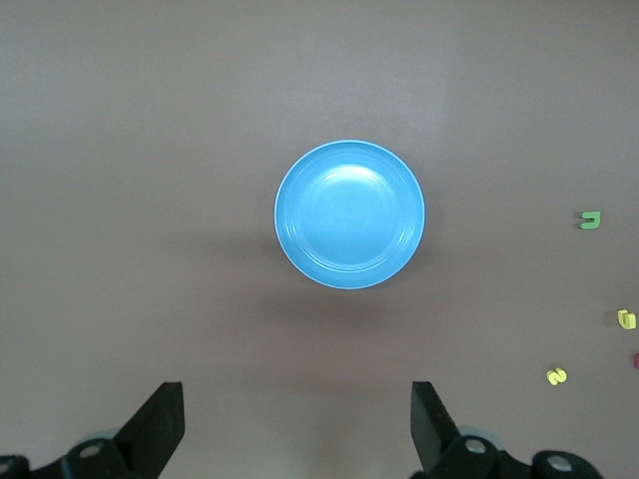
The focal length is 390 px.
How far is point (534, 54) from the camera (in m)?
0.480
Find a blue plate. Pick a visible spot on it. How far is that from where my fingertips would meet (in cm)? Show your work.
Where the fingertips would meet: at (298, 390), depth ≈ 16.4 cm
Blue plate: at (349, 202), depth ≈ 52.2 cm
Forward = object depth - fingertip depth = 52.2 - 16.4 = 35.8 cm
Right of the fingertips ≈ 4.7 cm
Down from the fingertips ≈ -11.9 cm
Total distance = √(forward² + right² + down²) = √(35.8² + 4.7² + (-11.9)²) = 38.0 cm
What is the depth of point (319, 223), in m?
0.528
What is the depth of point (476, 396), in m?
0.575
